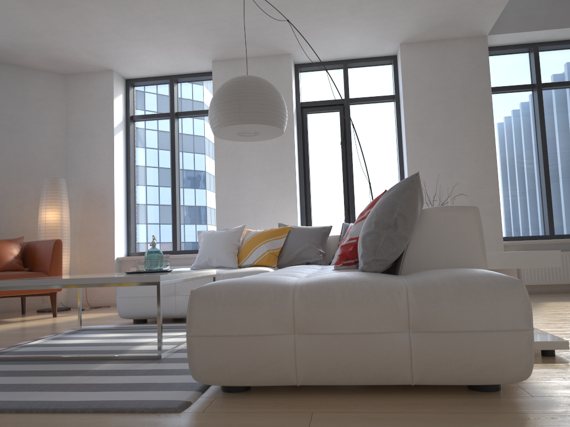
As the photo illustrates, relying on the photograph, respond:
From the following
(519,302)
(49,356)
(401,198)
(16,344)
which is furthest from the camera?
(16,344)

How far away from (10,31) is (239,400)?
16.6ft

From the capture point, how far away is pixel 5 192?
5872 mm

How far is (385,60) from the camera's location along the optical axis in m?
6.23

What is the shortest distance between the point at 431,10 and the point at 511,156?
2114mm

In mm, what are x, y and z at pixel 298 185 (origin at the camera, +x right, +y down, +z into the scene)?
(161, -338, 6062)

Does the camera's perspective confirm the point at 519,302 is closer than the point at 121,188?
Yes

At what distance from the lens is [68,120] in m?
6.36

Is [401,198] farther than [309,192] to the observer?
No

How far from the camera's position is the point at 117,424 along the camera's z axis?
5.20 feet

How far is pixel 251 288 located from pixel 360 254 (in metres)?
0.55

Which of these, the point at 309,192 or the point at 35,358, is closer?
the point at 35,358

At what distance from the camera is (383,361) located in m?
1.76

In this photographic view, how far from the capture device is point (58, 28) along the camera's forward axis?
5168mm

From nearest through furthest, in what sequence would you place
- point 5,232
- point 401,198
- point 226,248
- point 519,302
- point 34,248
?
point 519,302
point 401,198
point 226,248
point 34,248
point 5,232

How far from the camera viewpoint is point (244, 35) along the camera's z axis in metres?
5.51

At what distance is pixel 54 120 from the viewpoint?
6.28m

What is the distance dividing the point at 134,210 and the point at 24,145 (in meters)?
1.53

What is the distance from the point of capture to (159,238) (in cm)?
655

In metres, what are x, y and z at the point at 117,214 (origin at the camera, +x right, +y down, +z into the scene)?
(-2.12, 0.02, 6.24)

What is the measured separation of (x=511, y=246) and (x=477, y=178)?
87cm

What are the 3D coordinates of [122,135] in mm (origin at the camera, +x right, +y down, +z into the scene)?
(-2140, -1028, 6489)

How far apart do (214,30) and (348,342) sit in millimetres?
4455
